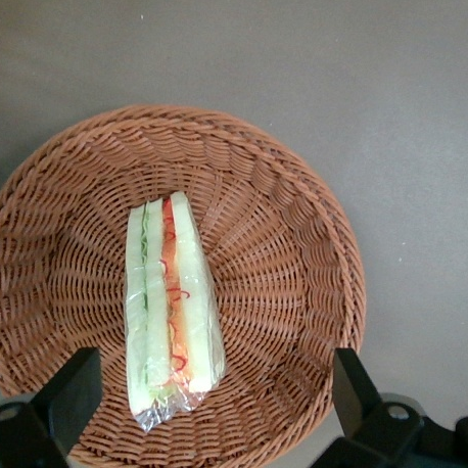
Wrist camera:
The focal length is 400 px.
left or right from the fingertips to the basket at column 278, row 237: right
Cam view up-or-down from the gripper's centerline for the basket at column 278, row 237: up
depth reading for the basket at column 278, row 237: 0.322 meters
